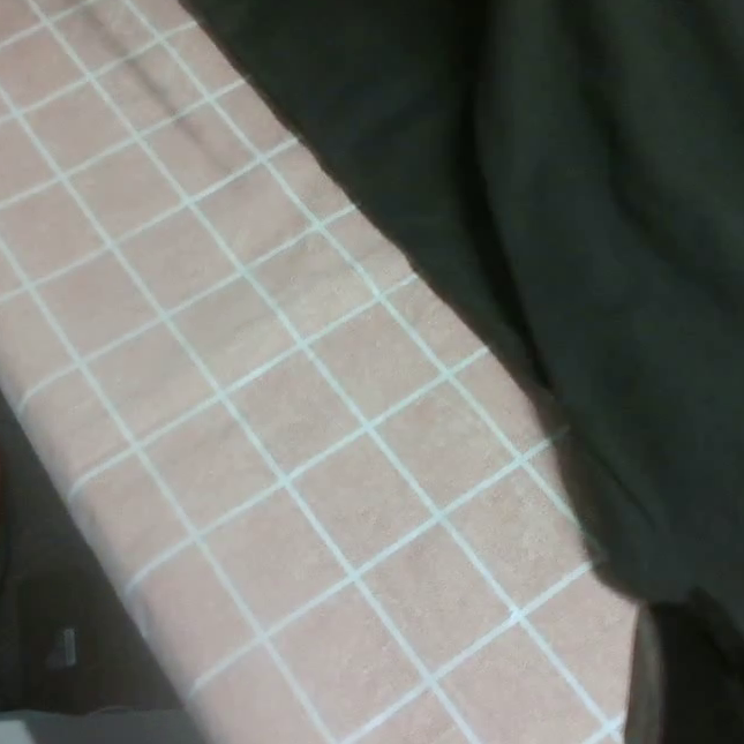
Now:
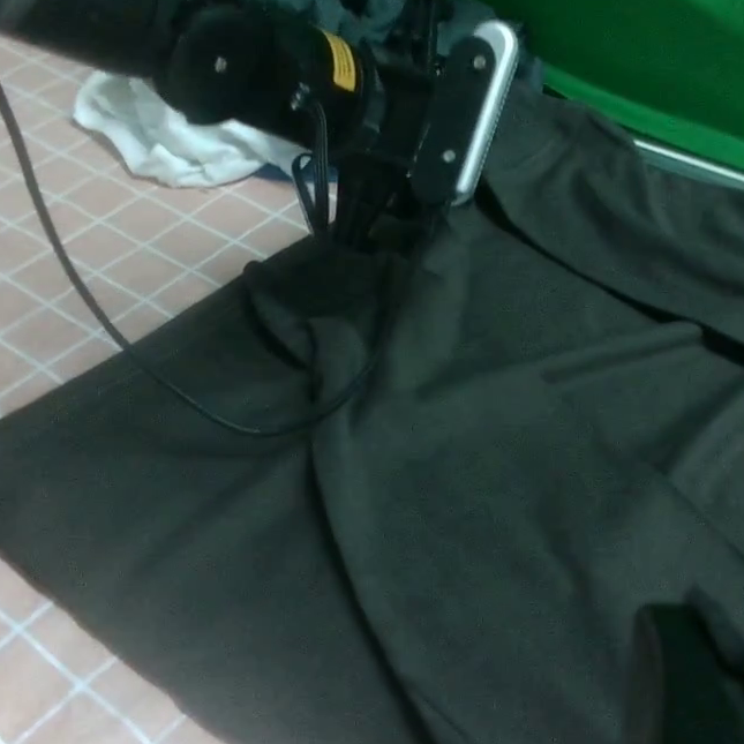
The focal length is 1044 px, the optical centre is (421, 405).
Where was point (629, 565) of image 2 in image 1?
out of view
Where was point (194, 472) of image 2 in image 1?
[456, 33]
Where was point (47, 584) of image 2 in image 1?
[295, 118]
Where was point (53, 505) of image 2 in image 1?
[306, 40]
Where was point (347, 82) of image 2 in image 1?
out of view
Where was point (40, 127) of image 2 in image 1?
out of view
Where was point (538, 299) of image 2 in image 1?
out of view
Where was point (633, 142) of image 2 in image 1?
out of view
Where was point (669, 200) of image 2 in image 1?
out of view
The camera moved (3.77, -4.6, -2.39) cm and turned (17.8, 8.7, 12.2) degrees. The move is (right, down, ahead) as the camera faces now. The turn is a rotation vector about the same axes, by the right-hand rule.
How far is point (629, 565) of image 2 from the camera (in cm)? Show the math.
In image 1: out of view, so can't triangulate
Estimated depth ≈ 50.4 cm
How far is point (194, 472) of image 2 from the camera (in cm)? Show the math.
In image 1: (456, 33)
Lens distortion: small
Without the rotation = (456, 33) rotated by (-17.8, -8.7, -12.2) degrees = (257, 386)
Shift in y = 386 − 472 = -86 px
Pixels from centre = 386 − 405 = -19 px
Depth = (focal length × move down − pixels from centre × move ahead) ÷ shift = (1044 × (-4.6) − (-19) × (-2.39)) ÷ (-86) = (-4802.4 − 45.41) ÷ (-86) = -4847.81 ÷ (-86) = 56.4 cm
